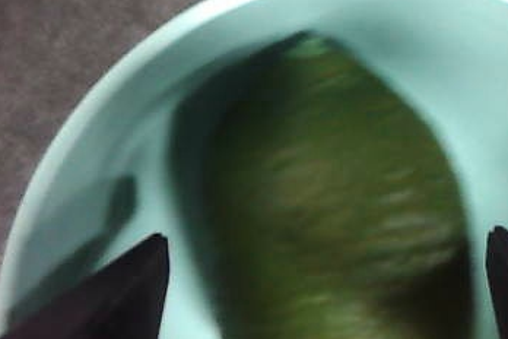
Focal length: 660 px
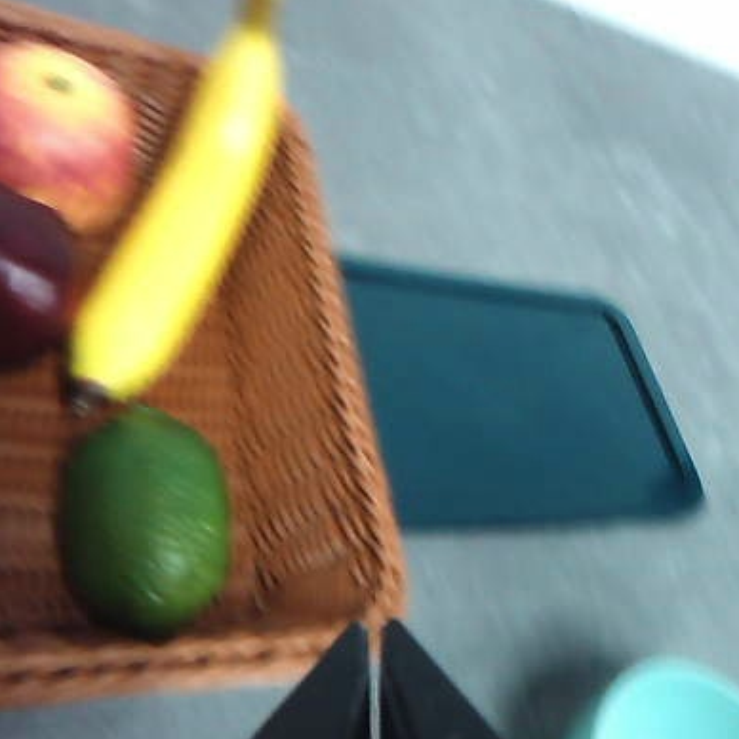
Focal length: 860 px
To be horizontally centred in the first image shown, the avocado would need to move left.
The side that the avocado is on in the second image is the left.
